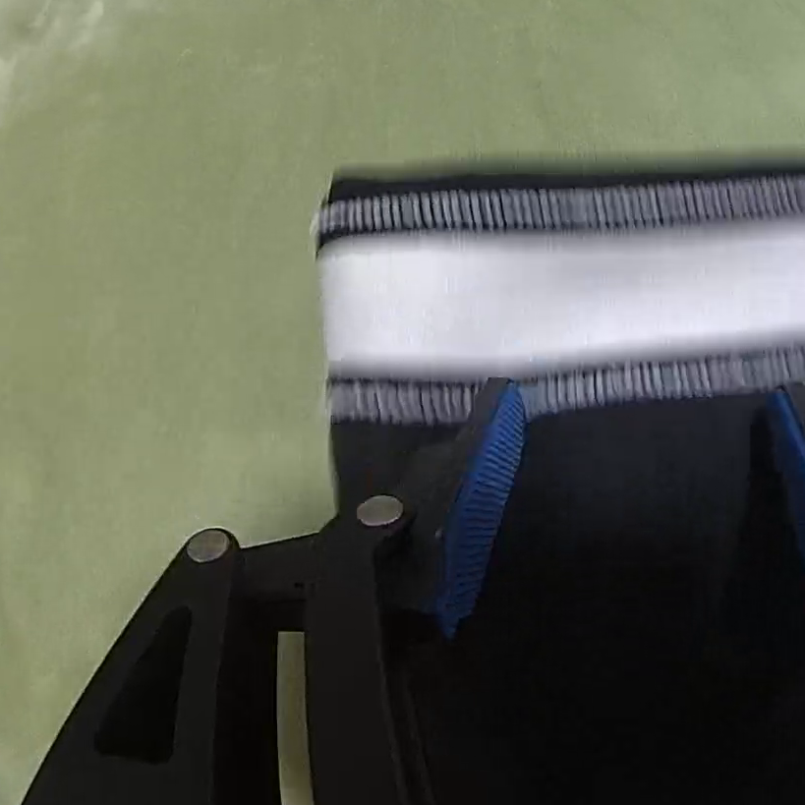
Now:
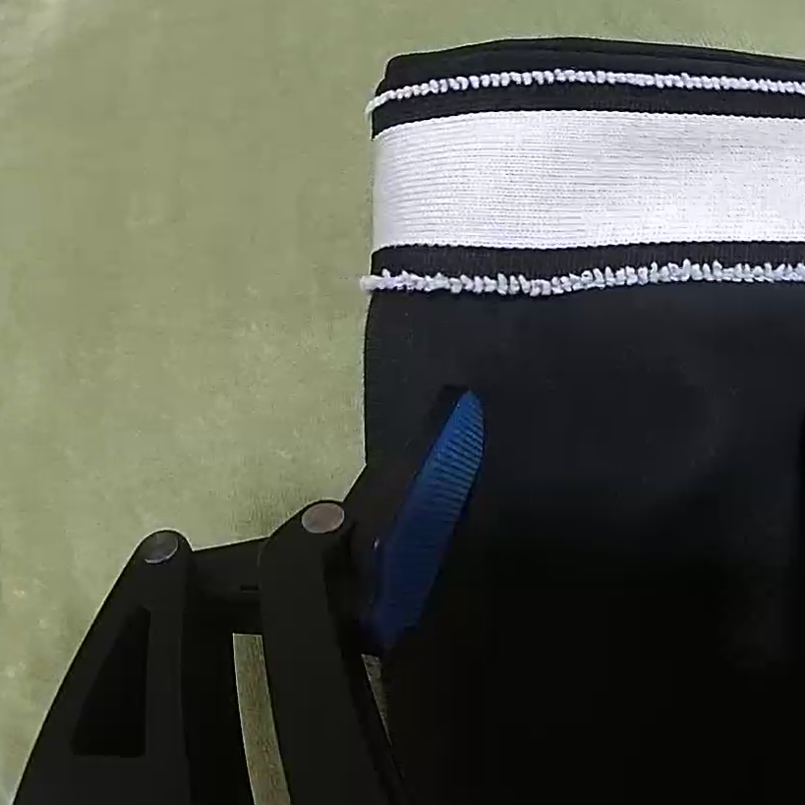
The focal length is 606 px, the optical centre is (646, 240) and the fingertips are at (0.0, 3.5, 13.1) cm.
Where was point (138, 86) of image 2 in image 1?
[84, 179]
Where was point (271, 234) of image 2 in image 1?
[220, 338]
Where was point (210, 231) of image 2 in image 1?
[164, 335]
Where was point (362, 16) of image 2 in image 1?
[295, 96]
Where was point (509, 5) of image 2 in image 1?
[433, 76]
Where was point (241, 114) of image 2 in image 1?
[181, 210]
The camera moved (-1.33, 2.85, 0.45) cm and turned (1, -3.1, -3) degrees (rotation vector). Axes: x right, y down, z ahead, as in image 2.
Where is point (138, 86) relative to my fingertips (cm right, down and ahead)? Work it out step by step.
In image 1: (84, 179)
Lens distortion: too large to triangulate
Depth by eye ≈ 17.3 cm
Right of the camera ≈ -20.4 cm
Down from the camera ≈ -6.2 cm
From the fingertips = (right, down, depth) - fingertips = (-20.4, -6.2, 17.3) - (0.0, 3.5, 13.1) = (-20.4, -9.7, 4.2) cm
Is that point where the fingertips would close? no
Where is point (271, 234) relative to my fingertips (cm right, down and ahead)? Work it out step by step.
In image 1: (220, 338)
Lens distortion: too large to triangulate
Depth by eye ≈ 15.0 cm
Right of the camera ≈ -10.8 cm
Down from the camera ≈ -0.2 cm
From the fingertips = (right, down, depth) - fingertips = (-10.8, -0.2, 15.0) - (0.0, 3.5, 13.1) = (-10.8, -3.7, 1.9) cm
Is that point where the fingertips would close? no
